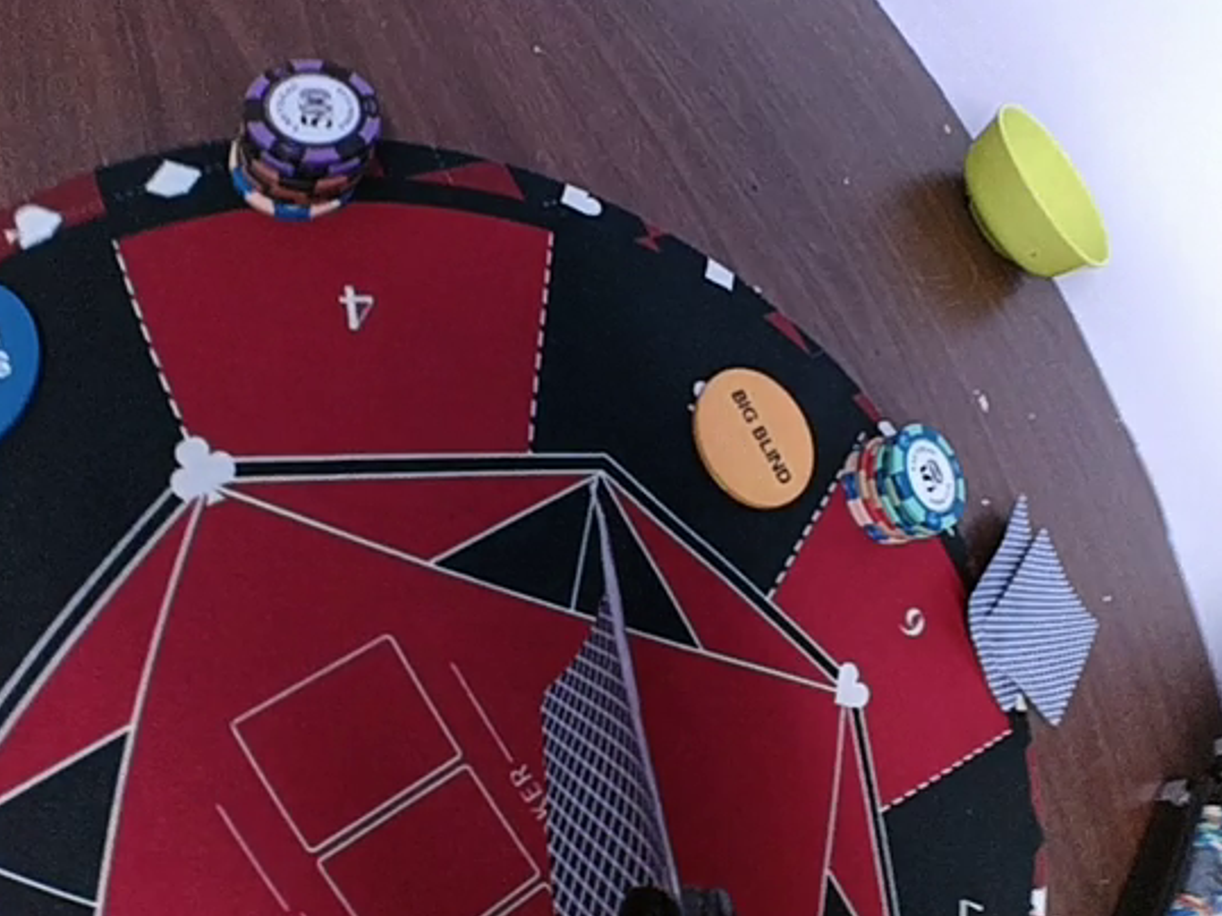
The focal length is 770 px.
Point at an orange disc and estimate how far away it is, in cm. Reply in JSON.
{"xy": [753, 434], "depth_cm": 25.3}
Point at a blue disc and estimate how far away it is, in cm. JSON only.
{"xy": [7, 354], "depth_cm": 13.6}
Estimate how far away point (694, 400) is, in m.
0.249
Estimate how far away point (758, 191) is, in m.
0.306
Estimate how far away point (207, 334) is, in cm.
17.0
